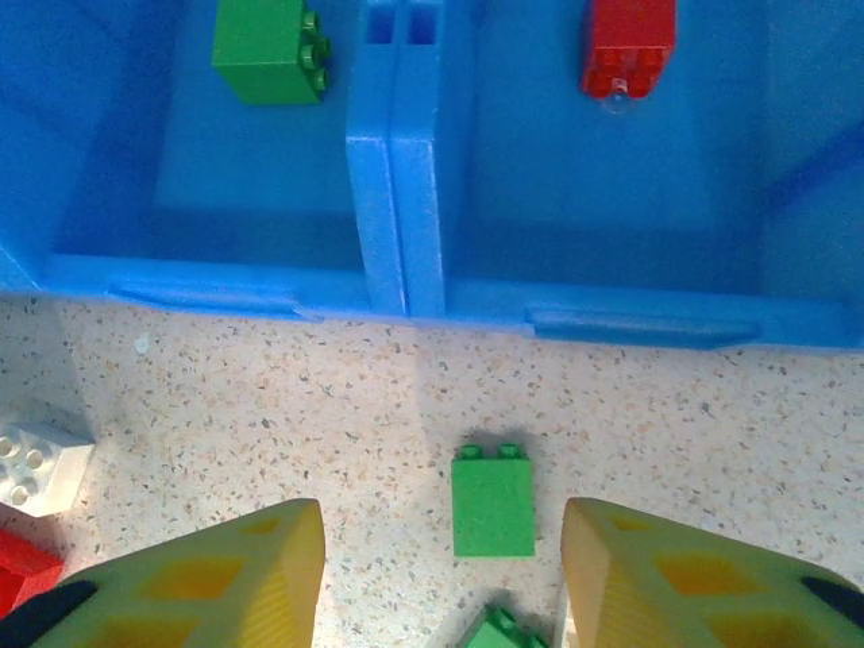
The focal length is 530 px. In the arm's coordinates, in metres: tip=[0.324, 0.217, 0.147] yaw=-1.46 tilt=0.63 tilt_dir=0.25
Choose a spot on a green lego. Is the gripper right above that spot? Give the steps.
Green lego: at (494, 501)
Where the gripper would land: (471, 466)
Offset right in the image: about 0.009 m
Offset up in the image: about -0.014 m
Image right, in the arm's axes = (cos(yaw), sin(yaw)) = (cos(-1.46), sin(-1.46)) = (0.111, -0.994)
Image up, in the arm's axes = (-sin(yaw), cos(yaw)) = (0.994, 0.111)
Move = offset right * image right + offset up * image up = 0.009 * (0.111, -0.994) + (-0.014) * (0.994, 0.111) = (-0.013, -0.010) m
Goal = tip + move = (0.324, 0.217) + (-0.013, -0.010) = (0.311, 0.207) m
Distance to move = sqrt((-0.013)^2 + (-0.010)^2) = 0.016 m
Lined up (within 0.02 m)? 0.016 < 0.02, so yes
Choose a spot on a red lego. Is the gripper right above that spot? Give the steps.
Red lego: at (628, 47)
Where the gripper would land: (471, 466)
Offset right in the image: about 0.064 m
Offset up in the image: about 0.159 m
Image right, in the arm's axes = (cos(yaw), sin(yaw)) = (cos(-1.46), sin(-1.46)) = (0.111, -0.994)
Image up, in the arm's axes = (-sin(yaw), cos(yaw)) = (0.994, 0.111)
Move = offset right * image right + offset up * image up = 0.064 * (0.111, -0.994) + 0.159 * (0.994, 0.111) = (0.165, -0.046) m
Goal = tip + move = (0.324, 0.217) + (0.165, -0.046) = (0.489, 0.171) m
Distance to move = sqrt(0.165^2 + (-0.046)^2) = 0.171 m
Lined up (within 0.02 m)? 0.171 >= 0.02, so no
